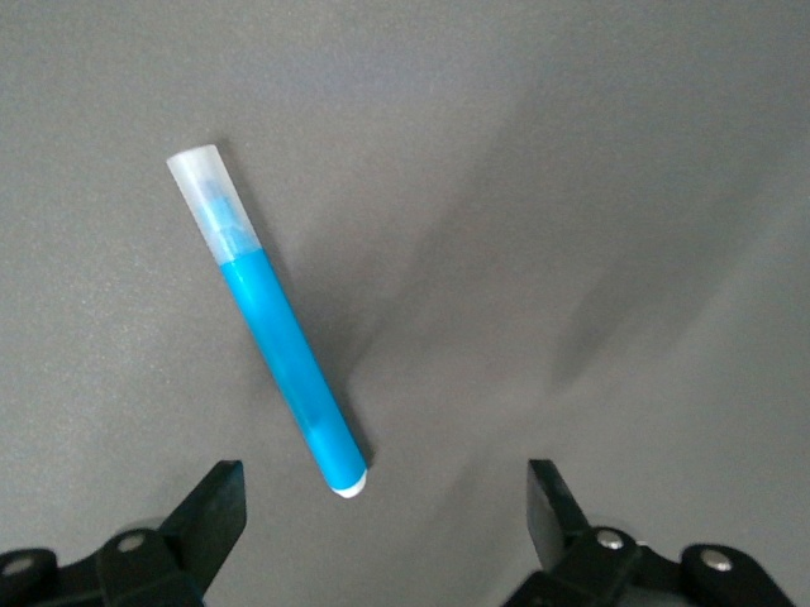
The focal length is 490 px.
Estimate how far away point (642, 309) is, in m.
0.197
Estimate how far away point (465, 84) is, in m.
0.163
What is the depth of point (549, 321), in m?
0.192
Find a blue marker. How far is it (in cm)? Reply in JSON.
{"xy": [198, 170], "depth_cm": 15.4}
